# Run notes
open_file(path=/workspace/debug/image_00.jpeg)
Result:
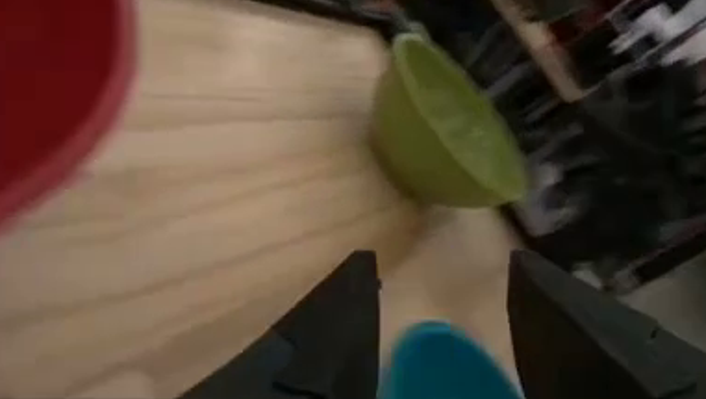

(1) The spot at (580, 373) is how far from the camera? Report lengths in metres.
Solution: around 0.074 m
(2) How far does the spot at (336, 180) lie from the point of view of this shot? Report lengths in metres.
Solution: around 0.484 m
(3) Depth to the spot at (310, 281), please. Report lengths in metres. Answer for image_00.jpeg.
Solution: around 0.389 m
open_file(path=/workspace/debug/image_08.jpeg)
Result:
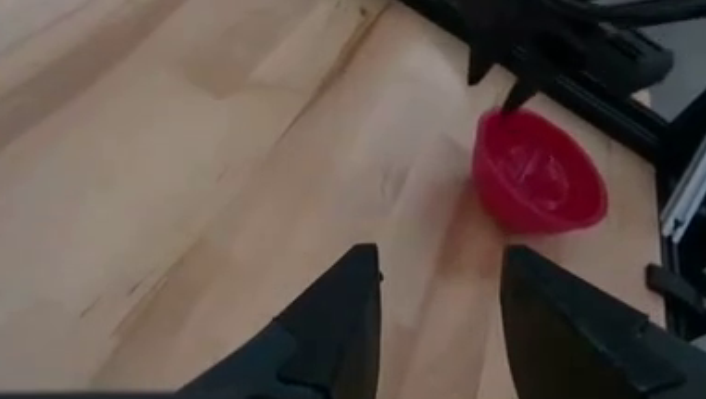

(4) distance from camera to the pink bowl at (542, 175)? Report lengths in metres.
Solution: around 0.471 m
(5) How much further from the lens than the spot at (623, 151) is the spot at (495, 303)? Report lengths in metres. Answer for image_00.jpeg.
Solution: around 0.082 m
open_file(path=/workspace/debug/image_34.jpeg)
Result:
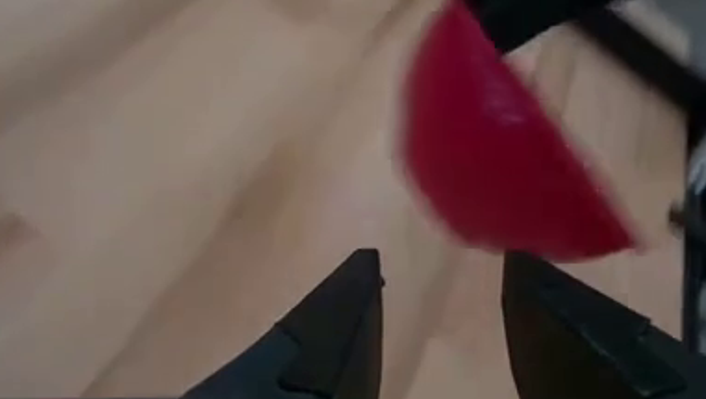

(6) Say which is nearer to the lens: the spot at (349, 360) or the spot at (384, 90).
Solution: the spot at (349, 360)
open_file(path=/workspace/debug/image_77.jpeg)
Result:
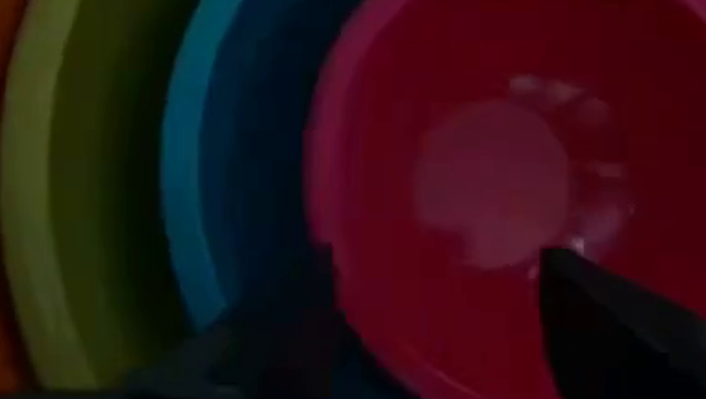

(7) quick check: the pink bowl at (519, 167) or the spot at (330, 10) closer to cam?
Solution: the spot at (330, 10)
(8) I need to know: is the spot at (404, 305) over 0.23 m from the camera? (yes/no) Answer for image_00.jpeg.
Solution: yes
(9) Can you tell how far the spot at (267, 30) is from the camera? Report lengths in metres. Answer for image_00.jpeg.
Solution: around 0.544 m
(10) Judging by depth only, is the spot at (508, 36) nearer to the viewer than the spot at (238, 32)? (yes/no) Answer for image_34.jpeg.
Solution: yes
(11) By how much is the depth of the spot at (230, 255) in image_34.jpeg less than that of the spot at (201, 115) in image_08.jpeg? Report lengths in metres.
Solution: 0.068 m
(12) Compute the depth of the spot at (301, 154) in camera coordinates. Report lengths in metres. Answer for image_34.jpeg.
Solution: around 0.390 m
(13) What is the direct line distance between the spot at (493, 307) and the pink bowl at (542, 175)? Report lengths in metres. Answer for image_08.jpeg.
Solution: around 0.128 m
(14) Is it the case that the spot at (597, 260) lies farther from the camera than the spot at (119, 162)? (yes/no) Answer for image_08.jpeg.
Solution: yes
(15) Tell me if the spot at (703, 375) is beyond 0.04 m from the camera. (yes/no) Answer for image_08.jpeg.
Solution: yes
